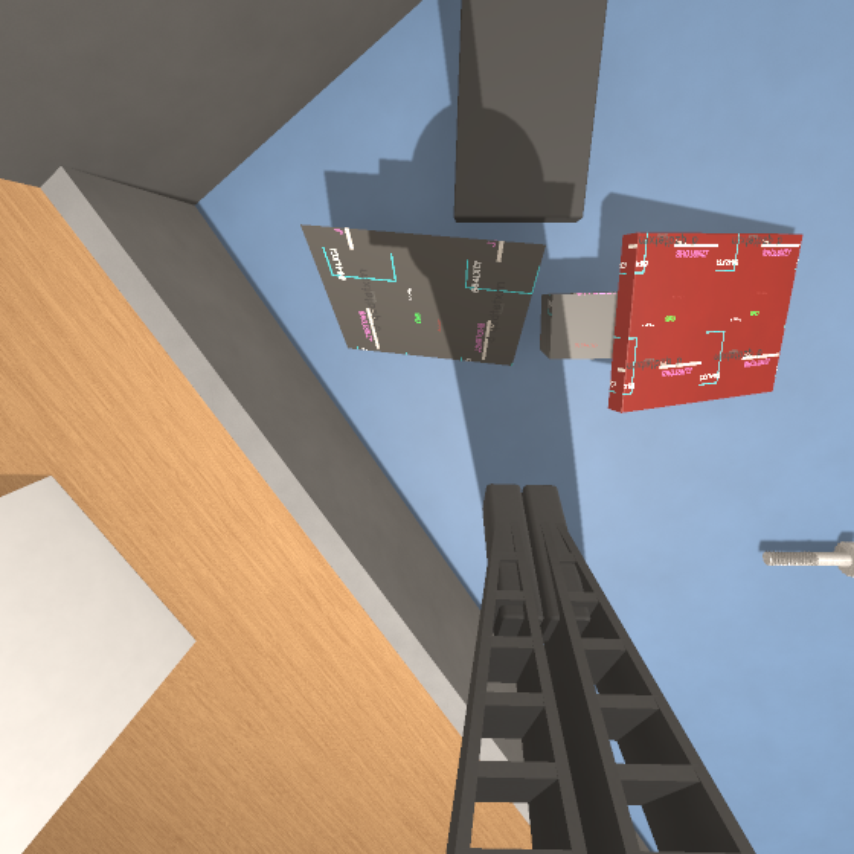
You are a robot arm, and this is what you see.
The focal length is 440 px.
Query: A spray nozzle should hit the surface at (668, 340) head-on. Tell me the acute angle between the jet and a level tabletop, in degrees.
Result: 64
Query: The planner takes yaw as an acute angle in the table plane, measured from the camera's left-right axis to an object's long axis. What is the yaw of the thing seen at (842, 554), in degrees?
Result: 4
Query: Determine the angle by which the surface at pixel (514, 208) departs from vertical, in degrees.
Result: 88
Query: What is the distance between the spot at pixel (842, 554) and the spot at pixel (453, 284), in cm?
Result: 40.0
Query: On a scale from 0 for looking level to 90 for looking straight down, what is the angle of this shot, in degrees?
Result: 72
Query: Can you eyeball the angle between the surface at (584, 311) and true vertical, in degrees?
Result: 90
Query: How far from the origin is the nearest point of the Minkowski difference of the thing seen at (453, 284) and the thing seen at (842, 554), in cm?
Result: 27.6
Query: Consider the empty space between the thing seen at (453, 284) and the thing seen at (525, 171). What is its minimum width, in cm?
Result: 2.2
